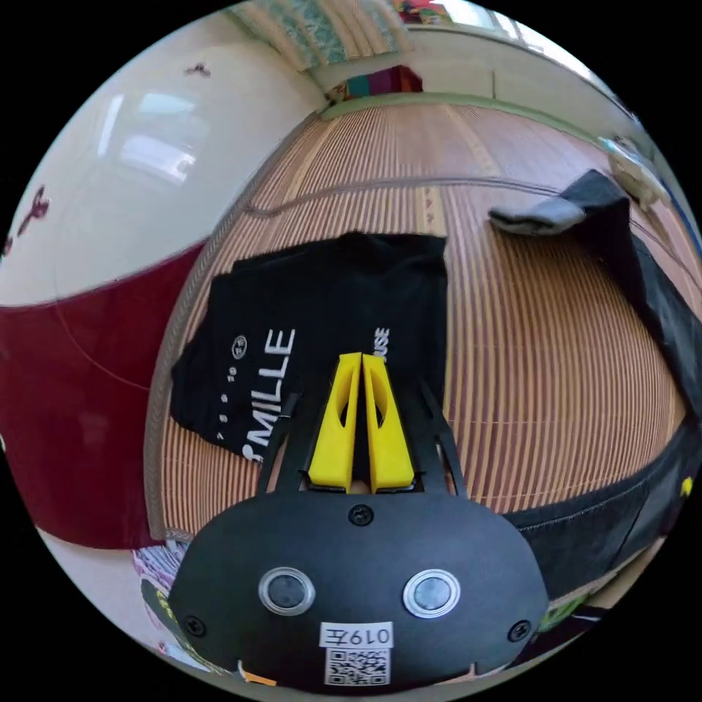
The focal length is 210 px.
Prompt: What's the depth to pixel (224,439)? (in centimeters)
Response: around 35.7 centimeters

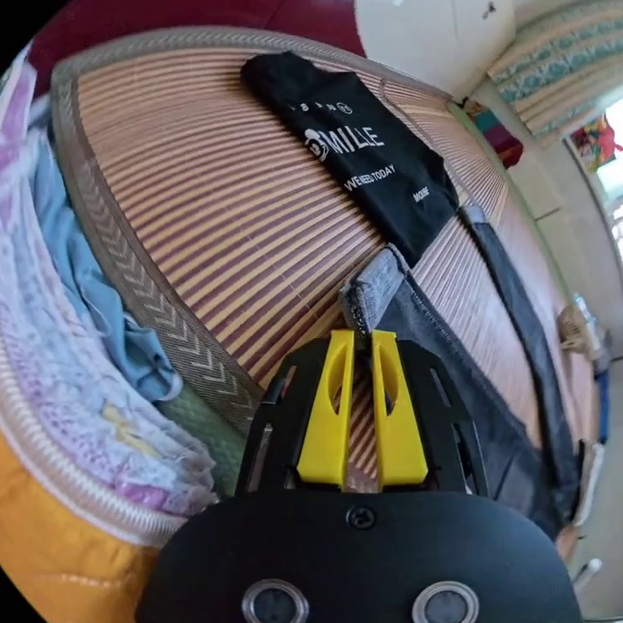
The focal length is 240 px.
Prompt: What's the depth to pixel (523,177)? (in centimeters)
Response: around 113.7 centimeters

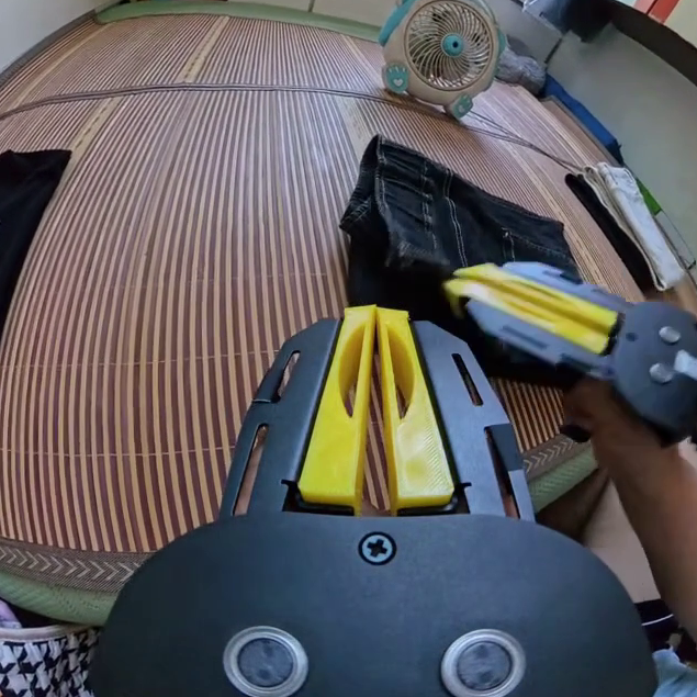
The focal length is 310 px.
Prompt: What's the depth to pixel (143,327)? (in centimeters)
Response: around 27.2 centimeters

